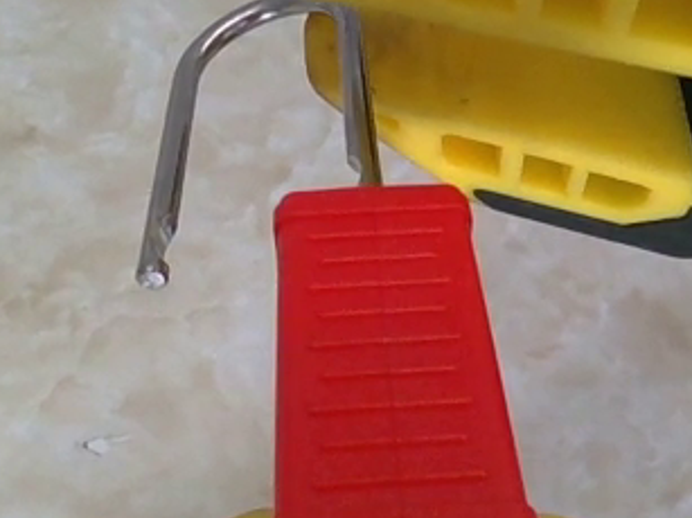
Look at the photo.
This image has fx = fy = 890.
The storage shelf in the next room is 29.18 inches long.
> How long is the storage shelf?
The storage shelf is 29.18 inches long.
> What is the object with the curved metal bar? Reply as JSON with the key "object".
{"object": "padlock"}
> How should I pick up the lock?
Grip its body by the sides.
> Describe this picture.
A red padlock with its metal shackle open is seen close up against a mottled pale surface, with yellow and black gripper-like parts at the upper right.
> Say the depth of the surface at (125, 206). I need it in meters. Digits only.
0.399
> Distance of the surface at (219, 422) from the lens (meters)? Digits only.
0.352
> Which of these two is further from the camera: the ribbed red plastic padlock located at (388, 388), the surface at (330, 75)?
surface at (330, 75)
